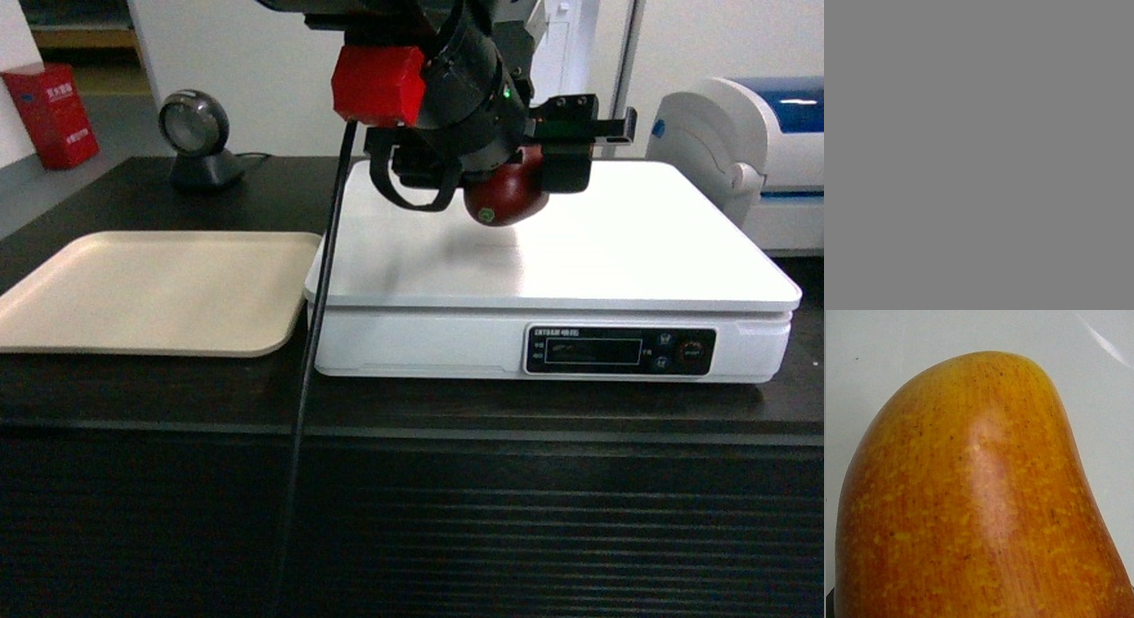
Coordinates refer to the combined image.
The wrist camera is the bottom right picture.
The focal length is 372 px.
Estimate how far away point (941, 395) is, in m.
0.069
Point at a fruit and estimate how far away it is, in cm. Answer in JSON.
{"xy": [985, 551], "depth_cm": 5.7}
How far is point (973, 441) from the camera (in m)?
0.063
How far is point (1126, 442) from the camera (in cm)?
18.3
